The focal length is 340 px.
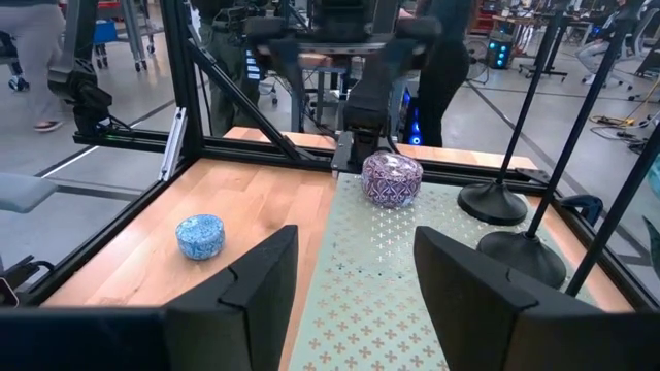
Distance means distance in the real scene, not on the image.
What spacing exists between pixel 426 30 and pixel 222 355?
338mm

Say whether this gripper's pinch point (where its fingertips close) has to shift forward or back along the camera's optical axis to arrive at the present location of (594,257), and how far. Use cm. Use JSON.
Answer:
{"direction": "forward", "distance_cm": 7.5}

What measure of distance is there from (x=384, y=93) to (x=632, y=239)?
86.14 inches

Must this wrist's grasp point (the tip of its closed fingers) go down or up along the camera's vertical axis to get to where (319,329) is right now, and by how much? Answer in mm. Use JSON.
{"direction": "down", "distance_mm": 77}

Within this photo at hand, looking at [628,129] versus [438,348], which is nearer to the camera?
[438,348]

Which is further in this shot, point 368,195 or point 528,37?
point 528,37

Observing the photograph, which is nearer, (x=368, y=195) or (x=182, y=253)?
(x=368, y=195)

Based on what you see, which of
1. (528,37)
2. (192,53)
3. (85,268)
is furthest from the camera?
(528,37)

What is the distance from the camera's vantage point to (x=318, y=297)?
24.0cm

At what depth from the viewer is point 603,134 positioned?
340.6 cm

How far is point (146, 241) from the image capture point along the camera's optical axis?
0.479 meters

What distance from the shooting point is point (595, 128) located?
3.544 metres

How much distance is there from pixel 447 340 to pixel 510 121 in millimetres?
4044

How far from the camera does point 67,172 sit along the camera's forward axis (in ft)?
7.166

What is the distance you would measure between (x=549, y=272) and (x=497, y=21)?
21.430ft

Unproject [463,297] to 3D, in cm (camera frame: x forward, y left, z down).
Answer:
(7.5, -3.0, 2.6)

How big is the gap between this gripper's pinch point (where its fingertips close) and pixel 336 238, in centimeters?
19.1

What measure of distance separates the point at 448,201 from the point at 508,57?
19.866 ft

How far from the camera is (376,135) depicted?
64.1 centimetres

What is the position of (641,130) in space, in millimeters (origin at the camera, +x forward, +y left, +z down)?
(3400, -3216, -540)

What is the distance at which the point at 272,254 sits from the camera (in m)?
0.082

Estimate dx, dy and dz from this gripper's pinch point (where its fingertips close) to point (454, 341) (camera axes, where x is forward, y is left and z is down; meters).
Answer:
(-0.029, -0.020, 0.020)

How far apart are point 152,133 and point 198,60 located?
0.785 ft

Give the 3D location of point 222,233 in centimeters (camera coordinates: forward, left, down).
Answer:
(45.6, 14.5, 6.9)

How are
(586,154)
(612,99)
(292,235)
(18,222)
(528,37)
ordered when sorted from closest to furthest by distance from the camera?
1. (292,235)
2. (18,222)
3. (586,154)
4. (612,99)
5. (528,37)

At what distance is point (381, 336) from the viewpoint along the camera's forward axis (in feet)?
0.703

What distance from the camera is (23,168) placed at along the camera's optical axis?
2199 mm
